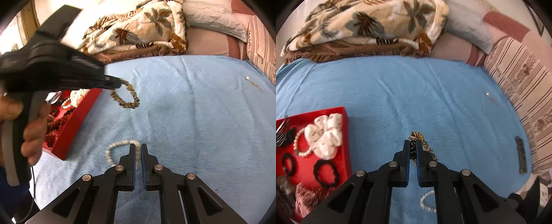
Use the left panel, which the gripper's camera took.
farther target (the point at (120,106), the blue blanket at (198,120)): the point at (120,106)
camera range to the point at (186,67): 11.1 inches
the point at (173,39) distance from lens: 14.7 inches
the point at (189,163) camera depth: 4.5 inches
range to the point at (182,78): 9.7 inches
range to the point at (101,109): 9.4 inches
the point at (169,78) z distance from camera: 10.2 inches
